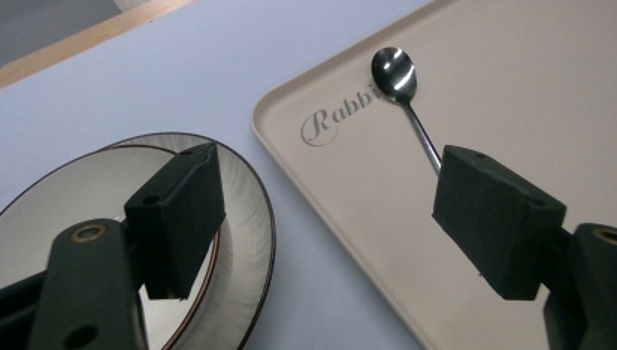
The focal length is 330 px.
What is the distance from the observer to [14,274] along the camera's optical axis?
0.503ft

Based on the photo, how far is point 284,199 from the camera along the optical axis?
0.225m

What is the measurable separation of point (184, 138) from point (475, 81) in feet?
0.753

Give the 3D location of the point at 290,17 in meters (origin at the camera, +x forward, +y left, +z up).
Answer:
(0.352, 0.019, 0.172)

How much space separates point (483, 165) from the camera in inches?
3.56

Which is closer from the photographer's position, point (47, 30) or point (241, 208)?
point (241, 208)

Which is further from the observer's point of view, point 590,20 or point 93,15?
point 93,15

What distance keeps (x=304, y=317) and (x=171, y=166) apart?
12.6 cm

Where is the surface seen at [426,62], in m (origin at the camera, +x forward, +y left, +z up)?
(0.279, -0.102, 0.098)

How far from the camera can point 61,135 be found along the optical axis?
292 millimetres

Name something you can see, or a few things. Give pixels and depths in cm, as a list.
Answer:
- metal spoon [404,90]: 25.6 cm
- round plate [81,189]: 17.1 cm
- beige tray [529,84]: 25.1 cm

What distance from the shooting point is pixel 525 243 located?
0.247 feet

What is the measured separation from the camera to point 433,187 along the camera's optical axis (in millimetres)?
213

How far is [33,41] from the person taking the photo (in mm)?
1412

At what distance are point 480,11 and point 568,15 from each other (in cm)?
7.2

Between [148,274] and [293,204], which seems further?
[293,204]

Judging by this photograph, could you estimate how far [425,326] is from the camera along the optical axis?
16.9 centimetres

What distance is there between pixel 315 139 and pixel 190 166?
0.164 meters
